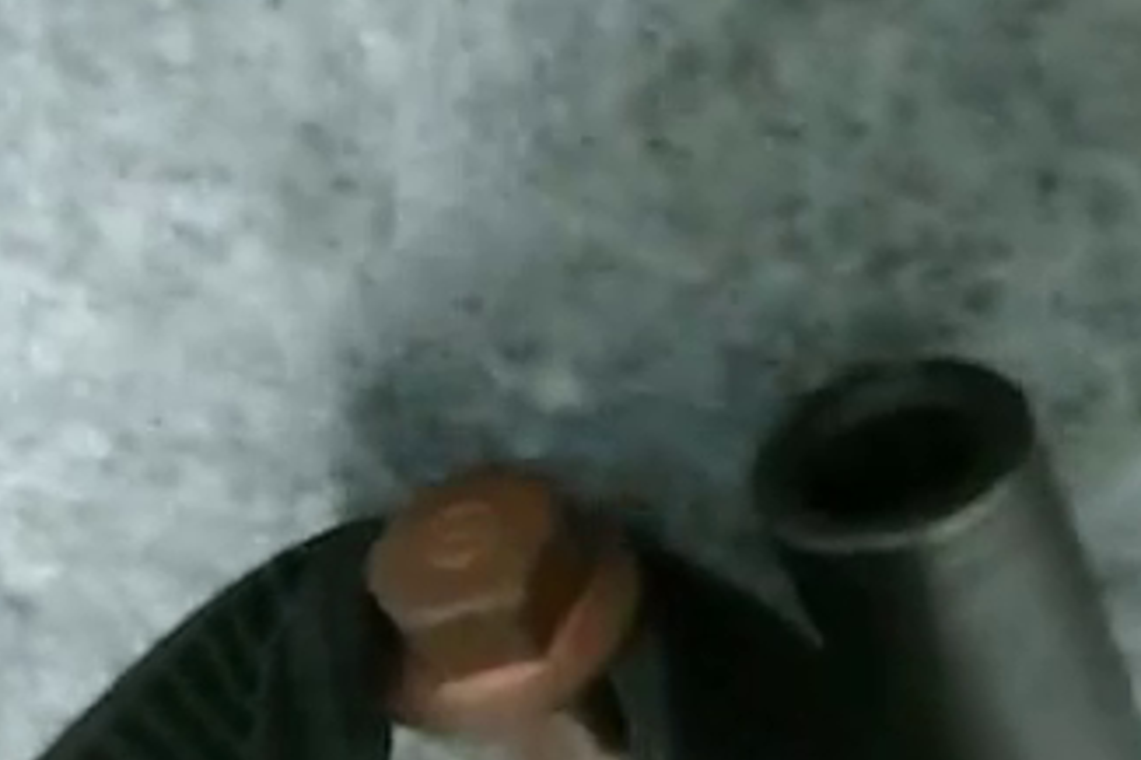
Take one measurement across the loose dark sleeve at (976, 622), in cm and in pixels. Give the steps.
True span ≈ 1.5 cm
Opposite edges: (869, 665), (1093, 576)
Span in the image = √((1093 - 869)² + (665 - 576)²) = 241 px
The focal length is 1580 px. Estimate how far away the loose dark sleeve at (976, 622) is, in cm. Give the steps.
Distance = focal length × true span / span in the image = 1580 × 1.5 / 241 = 9.8 cm
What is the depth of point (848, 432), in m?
0.10
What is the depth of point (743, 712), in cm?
9.9
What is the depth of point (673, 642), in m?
0.11
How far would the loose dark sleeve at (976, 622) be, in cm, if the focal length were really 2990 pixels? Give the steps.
Distance = focal length × true span / span in the image = 2990 × 1.5 / 241 = 18.6 cm
